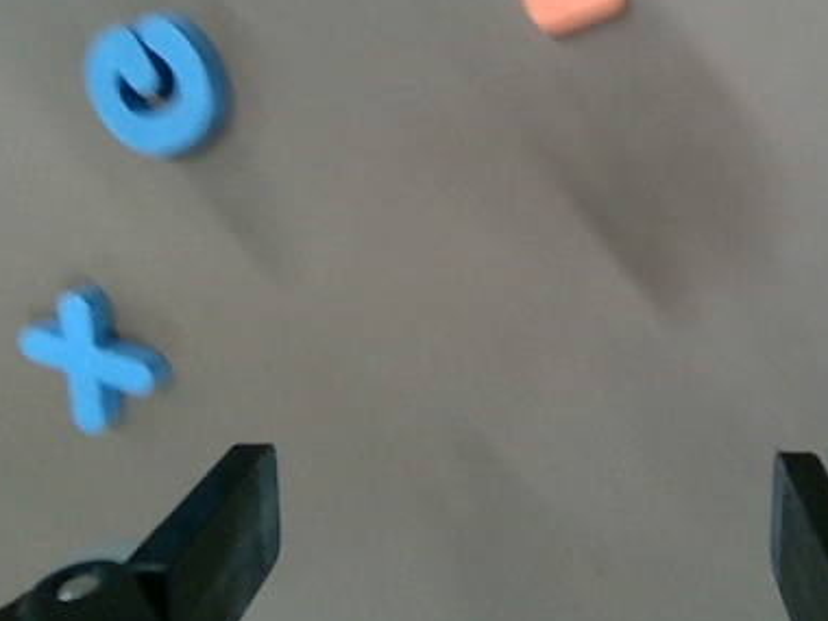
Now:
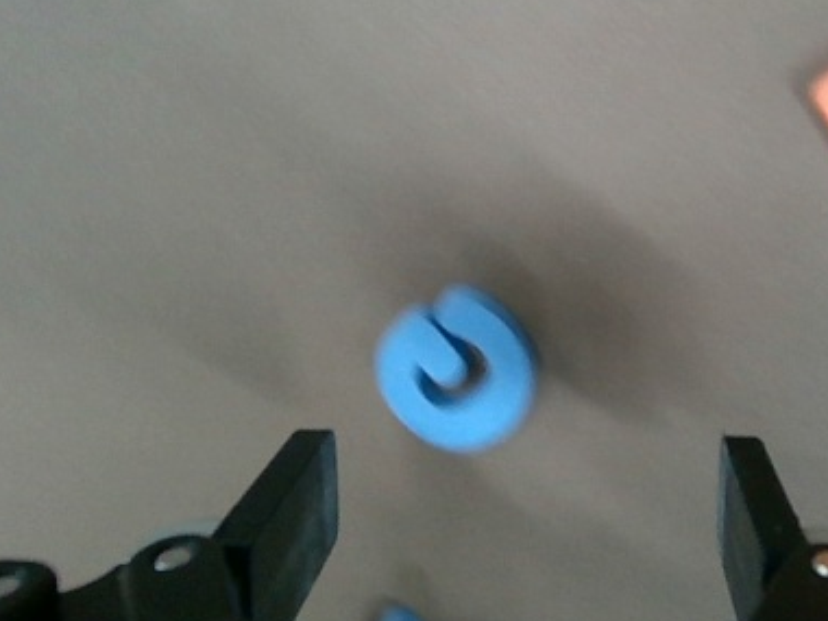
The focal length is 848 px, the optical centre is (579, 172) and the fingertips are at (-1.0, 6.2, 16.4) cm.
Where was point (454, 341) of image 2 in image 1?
[152, 56]
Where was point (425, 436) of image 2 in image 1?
[122, 137]
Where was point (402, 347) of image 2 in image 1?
[106, 53]
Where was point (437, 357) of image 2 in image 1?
[136, 68]
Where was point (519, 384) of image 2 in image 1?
[200, 106]
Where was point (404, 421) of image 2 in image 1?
[104, 120]
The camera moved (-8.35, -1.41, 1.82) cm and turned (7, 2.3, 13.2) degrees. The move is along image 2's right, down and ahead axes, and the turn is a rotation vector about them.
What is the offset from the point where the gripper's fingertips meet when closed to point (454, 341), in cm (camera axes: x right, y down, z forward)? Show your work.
Same point in image 1: (152, 56)
Lens distortion: small
Corrected for the turn = (152, 56) rotated by (-7, -2.3, -13.2) degrees = (106, 264)
Disparity in x = 106 - 454 = -348 px
Pixels from centre = 106 - 579 = -473 px
Depth = (focal length * move right - pixels from centre * move ahead) / disparity = (848 * (-8.35) - (-473) * 1.82) / (-348) = (-7080.8 - (-860.86)) / (-348) = -6219.94 / (-348) = 17.9 cm
Right of the camera = (x - centre x) * depth / focal length = (454 - 579) * 17.9 / 848 = -2.6 cm
Down from the camera = (y - centre y) * depth / focal length = (341 - 172) * 17.9 / 848 = 3.6 cm
Offset = (right, down, depth) - fingertips = (-2.6, 3.6, 17.9) - (-1.0, 6.2, 16.4) = (-1.6, -2.6, 1.5) cm
Between the fingers? no
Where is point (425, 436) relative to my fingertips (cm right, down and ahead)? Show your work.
Same point in image 1: (122, 137)
Lens distortion: small
Corrected for the turn = (122, 137) rotated by (-7, -2.3, -13.2) degrees = (89, 353)
Disparity in x = 89 - 425 = -336 px
Pixels from centre = 89 - 579 = -490 px
Depth = (focal length * move right - pixels from centre * move ahead) / disparity = (848 * (-8.35) - (-490) * 1.82) / (-336) = (-7080.8 - (-891.8)) / (-336) = -6189 / (-336) = 18.4 cm
Right of the camera = (x - centre x) * depth / focal length = (425 - 579) * 18.4 / 848 = -3.3 cm
Down from the camera = (y - centre y) * depth / focal length = (436 - 172) * 18.4 / 848 = 5.7 cm
Offset = (right, down, depth) - fingertips = (-3.3, 5.7, 18.4) - (-1.0, 6.2, 16.4) = (-2.3, -0.5, 2.0) cm
Between the fingers? no
